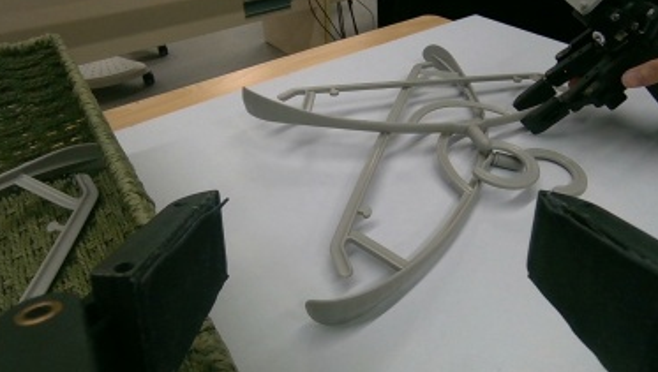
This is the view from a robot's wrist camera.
farther from lens, the spot at pixel column 143, row 319 or the spot at pixel column 454, row 46 ... the spot at pixel column 454, row 46
true distance the spot at pixel column 143, row 319 to the spot at pixel column 219, row 119 ... 15 inches
measured distance the spot at pixel column 454, row 46 to the spot at pixel column 283, row 279 ... 18 inches
camera-to-spot at pixel column 508, row 32 distance ... 24 inches
camera depth of the spot at pixel column 219, row 119 ... 17 inches
distance from camera to the spot at pixel column 106, row 187 ... 13 inches
greater camera distance (the spot at pixel column 422, row 60, the spot at pixel column 283, row 279) ... the spot at pixel column 422, row 60
